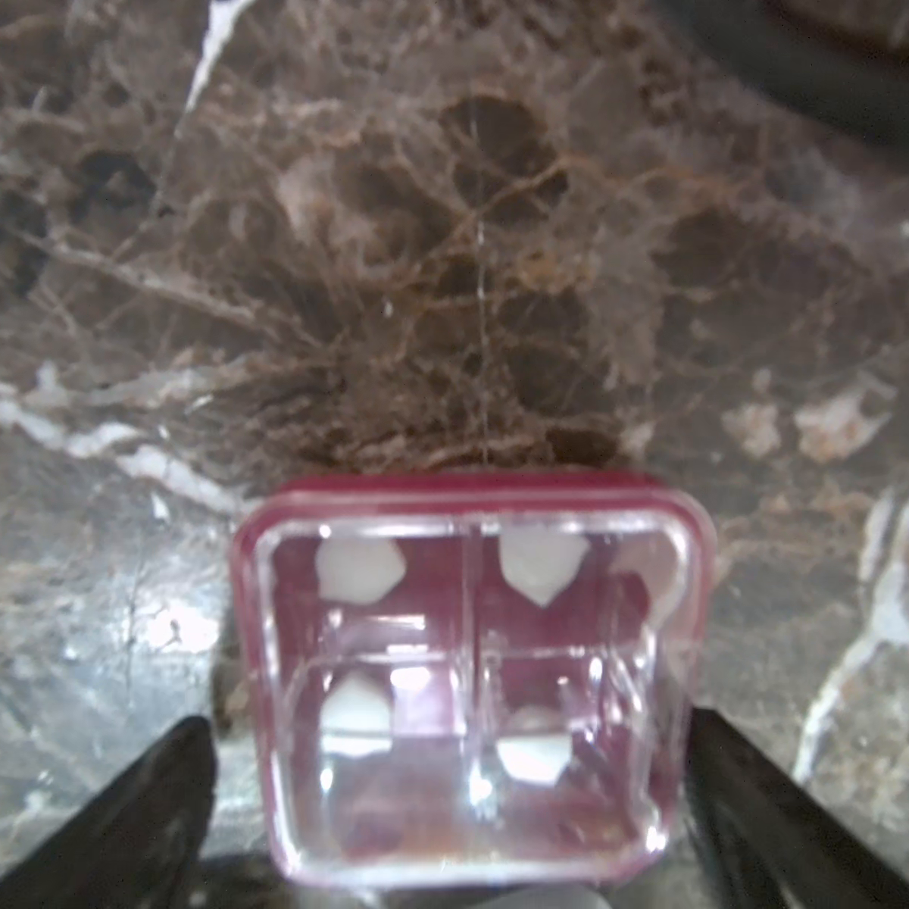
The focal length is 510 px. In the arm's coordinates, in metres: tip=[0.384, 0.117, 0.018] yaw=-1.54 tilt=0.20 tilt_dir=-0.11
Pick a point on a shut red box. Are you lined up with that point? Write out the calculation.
Shut red box: at (470, 629)
Going straight down, the gripper lands at: (451, 741)
Gap right in the picture ≈ 0.003 m
Gap up in the picture ≈ 0.023 m
Picture right, in the arm's axes = (cos(yaw), sin(yaw)) = (cos(-1.54), sin(-1.54)) = (0.031, -1.000)
Picture up, in the arm's axes = (-sin(yaw), cos(yaw)) = (1.000, 0.031)
Move = gap right * picture right + gap up * picture up = 0.003 * (0.031, -1.000) + 0.023 * (1.000, 0.031) = (0.023, -0.002) m
Goal = tip + move = (0.384, 0.117) + (0.023, -0.002) = (0.407, 0.115) m
Distance to move = sqrt(0.023^2 + (-0.002)^2) = 0.023 m
Lined up (within 0.02 m)? 0.023 >= 0.02, so no
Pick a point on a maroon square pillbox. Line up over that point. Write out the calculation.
Maroon square pillbox: at (470, 685)
Going straight down, the gripper lands at: (451, 741)
Gap right in the picture ≈ 0.003 m
Gap up in the picture ≈ 0.012 m
Picture right, in the arm's axes = (cos(yaw), sin(yaw)) = (cos(-1.54), sin(-1.54)) = (0.031, -1.000)
Picture up, in the arm's axes = (-sin(yaw), cos(yaw)) = (1.000, 0.031)
Move = gap right * picture right + gap up * picture up = 0.003 * (0.031, -1.000) + 0.012 * (1.000, 0.031) = (0.012, -0.003) m
Goal = tip + move = (0.384, 0.117) + (0.012, -0.003) = (0.396, 0.114) m
Distance to move = sqrt(0.012^2 + (-0.003)^2) = 0.012 m
Already lined up (within 0.02 m)? 0.012 < 0.02, so yes
